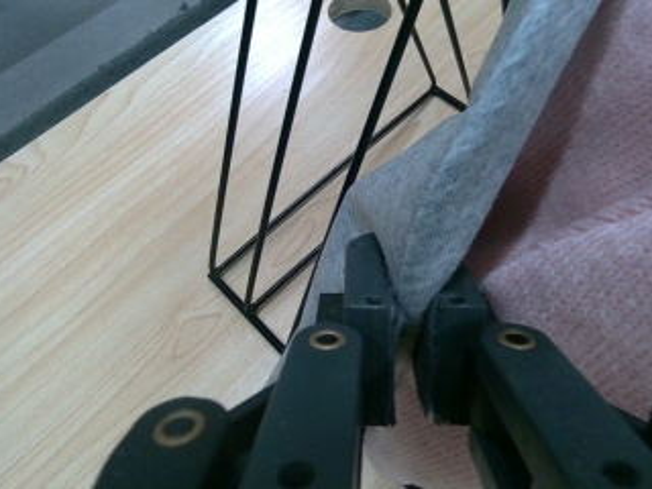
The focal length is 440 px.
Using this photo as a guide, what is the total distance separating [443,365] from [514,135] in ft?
0.145

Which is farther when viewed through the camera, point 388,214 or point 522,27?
point 388,214

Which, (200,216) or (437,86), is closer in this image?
(200,216)

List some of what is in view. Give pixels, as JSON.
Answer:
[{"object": "wire rods", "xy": [272, 184]}]

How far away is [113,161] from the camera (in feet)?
0.952

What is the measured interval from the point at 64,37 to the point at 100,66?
6.78 inches

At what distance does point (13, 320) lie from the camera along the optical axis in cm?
24.5

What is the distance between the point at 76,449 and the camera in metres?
0.213

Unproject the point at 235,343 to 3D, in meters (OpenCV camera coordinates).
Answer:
(-0.046, 0.051, 0.229)

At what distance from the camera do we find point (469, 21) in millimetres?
325

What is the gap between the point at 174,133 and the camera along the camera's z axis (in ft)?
0.973

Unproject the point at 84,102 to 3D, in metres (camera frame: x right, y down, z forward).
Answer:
(-0.604, -0.356, 1.139)

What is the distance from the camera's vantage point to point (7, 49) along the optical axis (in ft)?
4.084

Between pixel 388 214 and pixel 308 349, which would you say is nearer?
pixel 308 349

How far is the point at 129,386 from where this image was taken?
0.224 metres

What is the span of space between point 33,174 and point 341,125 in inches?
7.83

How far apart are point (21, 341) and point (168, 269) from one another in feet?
0.267

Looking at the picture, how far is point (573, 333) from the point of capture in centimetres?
8.4
